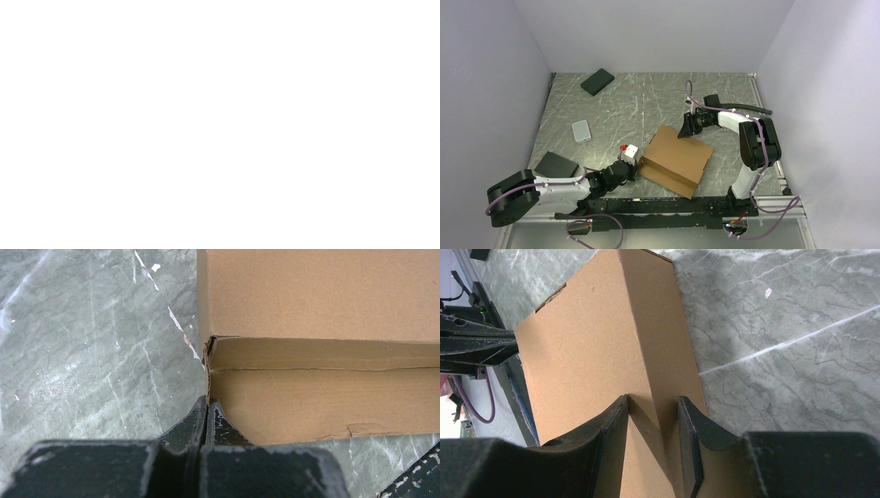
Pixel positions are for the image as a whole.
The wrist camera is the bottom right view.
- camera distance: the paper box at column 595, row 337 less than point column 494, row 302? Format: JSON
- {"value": true}
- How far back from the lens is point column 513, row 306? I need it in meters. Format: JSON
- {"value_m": 0.397}
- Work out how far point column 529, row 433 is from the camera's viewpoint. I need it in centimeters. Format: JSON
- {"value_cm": 41.8}
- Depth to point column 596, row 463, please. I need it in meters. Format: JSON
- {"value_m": 0.072}
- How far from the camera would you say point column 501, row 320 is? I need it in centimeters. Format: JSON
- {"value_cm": 44.3}
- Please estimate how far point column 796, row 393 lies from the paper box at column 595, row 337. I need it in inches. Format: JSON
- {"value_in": 5.3}
